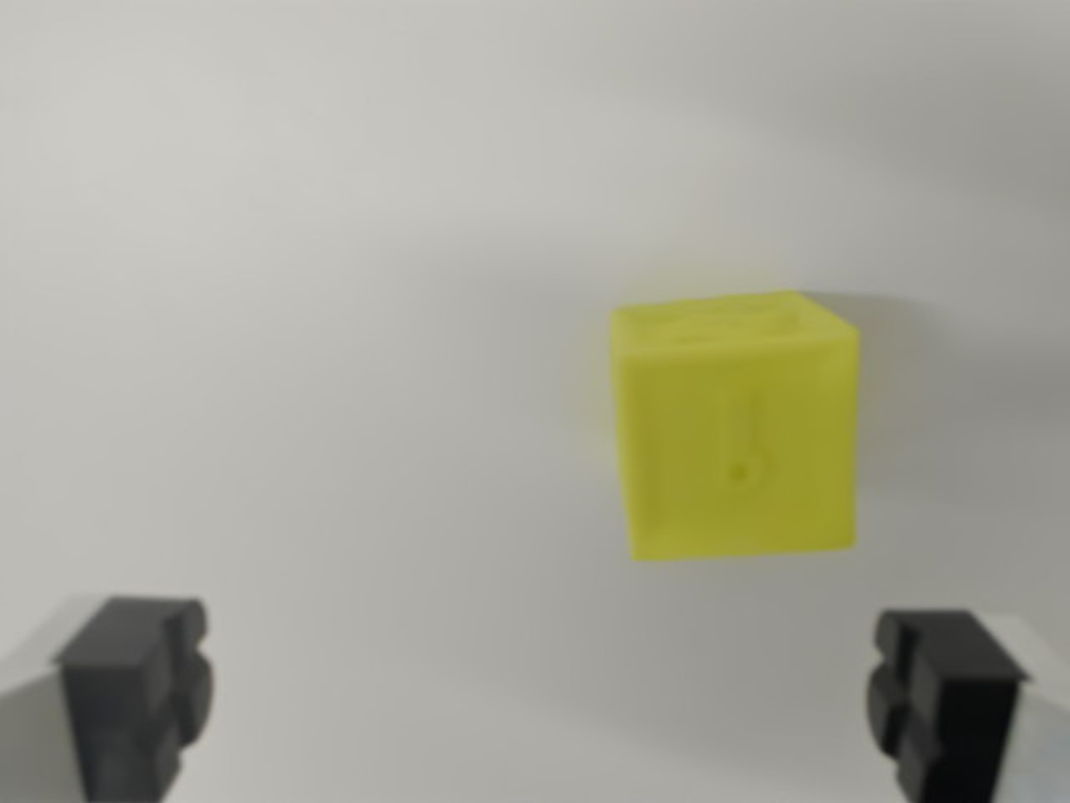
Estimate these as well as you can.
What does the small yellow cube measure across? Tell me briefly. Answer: The width across the small yellow cube works out to 56 mm.
